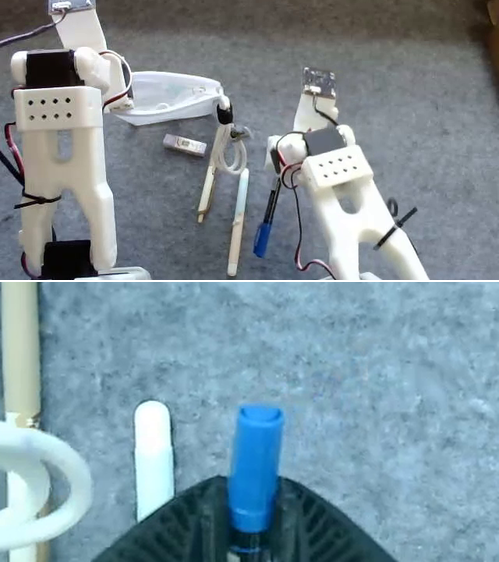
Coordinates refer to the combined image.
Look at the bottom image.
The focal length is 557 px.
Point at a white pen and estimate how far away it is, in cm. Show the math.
Position in the image: (154, 451)
Edge pixels: (135, 461), (173, 459)
Size in pixels = √((173 − 135)² + (461 − 459)²) = 38 px
True size ≈ 1.2 cm
Distance from the camera = focal length × true size ÷ size in pixels = 557 × 1.2 ÷ 38 = 17.6 cm
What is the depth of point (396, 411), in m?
0.176
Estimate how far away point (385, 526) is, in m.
0.182
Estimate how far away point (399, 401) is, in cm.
17.5
